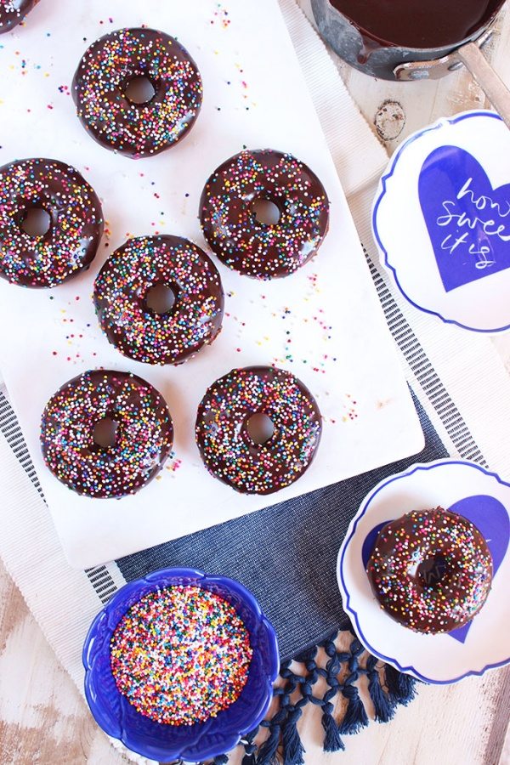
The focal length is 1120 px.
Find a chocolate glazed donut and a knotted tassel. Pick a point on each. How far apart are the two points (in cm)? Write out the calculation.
Chocolate glazed donut: at (244, 222), depth ≈ 68.3 cm
Knotted tassel: at (378, 694), depth ≈ 75.5 cm
Offset in the image plane ≈ 32.1 cm
Depth offset = 75.5 - 68.3 = 7.2 cm
Straight-line distance = √(offset in the image plane² + depth offset²) = √(32.1² + 7.2²) = 32.9 cm
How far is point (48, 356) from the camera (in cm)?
70.3
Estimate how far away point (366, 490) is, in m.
0.748
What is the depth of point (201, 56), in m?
0.707
